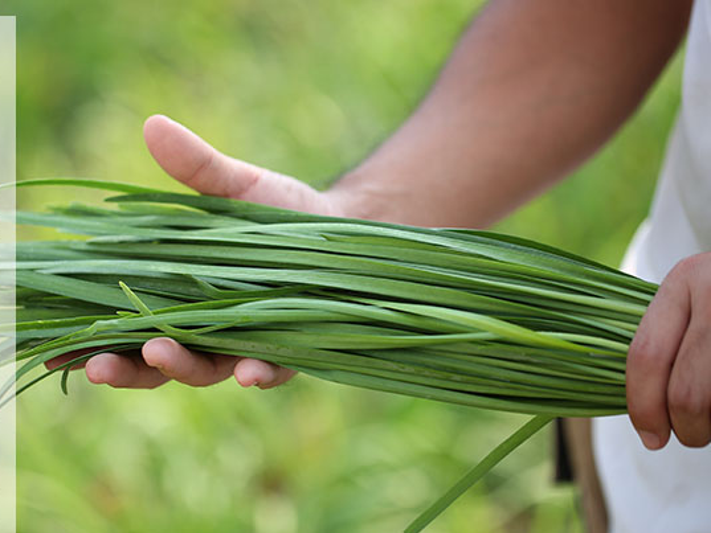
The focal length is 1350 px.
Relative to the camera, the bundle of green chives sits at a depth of 675 mm.
